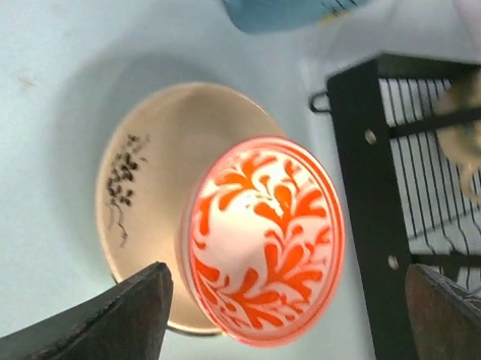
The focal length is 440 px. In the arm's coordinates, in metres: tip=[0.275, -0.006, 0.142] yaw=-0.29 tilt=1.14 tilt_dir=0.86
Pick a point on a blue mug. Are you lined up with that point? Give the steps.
Blue mug: at (269, 3)
Spot straight below the gripper: (128, 270)
Error right in the image ≈ 0.065 m
Error up in the image ≈ 0.168 m
Image right, in the arm's axes = (cos(yaw), sin(yaw)) = (cos(-0.29), sin(-0.29)) = (0.958, -0.286)
Image up, in the arm's axes = (-sin(yaw), cos(yaw)) = (0.286, 0.958)
Move = error right × image right + error up × image up = 0.065 × (0.958, -0.286) + 0.168 × (0.286, 0.958) = (0.110, 0.142) m
Goal = tip + move = (0.275, -0.006) + (0.110, 0.142) = (0.385, 0.136) m
Length of the move = √(0.110² + 0.142²) = 0.180 m
Lined up (within 0.02 m)? 0.180 ≥ 0.02, so no
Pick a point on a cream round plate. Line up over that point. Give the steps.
Cream round plate: at (195, 119)
Spot straight below the gripper: (128, 270)
Error right in the image ≈ 0.031 m
Error up in the image ≈ 0.093 m
Image right, in the arm's axes = (cos(yaw), sin(yaw)) = (cos(-0.29), sin(-0.29)) = (0.958, -0.286)
Image up, in the arm's axes = (-sin(yaw), cos(yaw)) = (0.286, 0.958)
Move = error right × image right + error up × image up = 0.031 × (0.958, -0.286) + 0.093 × (0.286, 0.958) = (0.056, 0.080) m
Goal = tip + move = (0.275, -0.006) + (0.056, 0.080) = (0.331, 0.074) m
Length of the move = √(0.056² + 0.080²) = 0.098 m
Lined up before moving (within 0.02 m)? 0.098 ≥ 0.02, so no
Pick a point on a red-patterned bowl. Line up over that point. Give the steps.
Red-patterned bowl: at (261, 227)
Spot straight below the gripper: (128, 270)
Error right in the image ≈ 0.078 m
Error up in the image ≈ 0.029 m
Image right, in the arm's axes = (cos(yaw), sin(yaw)) = (cos(-0.29), sin(-0.29)) = (0.958, -0.286)
Image up, in the arm's axes = (-sin(yaw), cos(yaw)) = (0.286, 0.958)
Move = error right × image right + error up × image up = 0.078 × (0.958, -0.286) + 0.029 × (0.286, 0.958) = (0.083, 0.005) m
Goal = tip + move = (0.275, -0.006) + (0.083, 0.005) = (0.358, -0.001) m
Length of the move = √(0.083² + 0.005²) = 0.083 m
Lined up before moving (within 0.02 m)? 0.083 ≥ 0.02, so no
